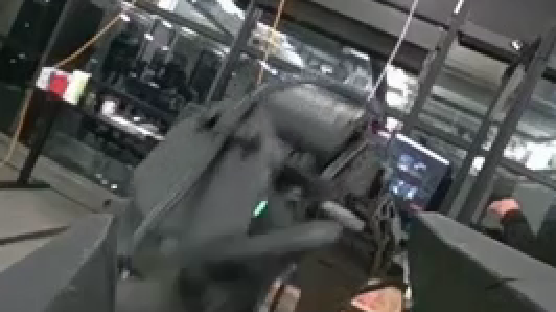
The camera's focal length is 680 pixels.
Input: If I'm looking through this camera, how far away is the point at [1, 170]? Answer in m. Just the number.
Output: 4.98
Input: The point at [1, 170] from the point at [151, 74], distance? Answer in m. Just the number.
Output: 1.37
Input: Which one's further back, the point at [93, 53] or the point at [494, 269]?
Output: point at [93, 53]
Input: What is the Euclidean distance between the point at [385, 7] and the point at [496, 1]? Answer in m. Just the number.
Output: 0.72
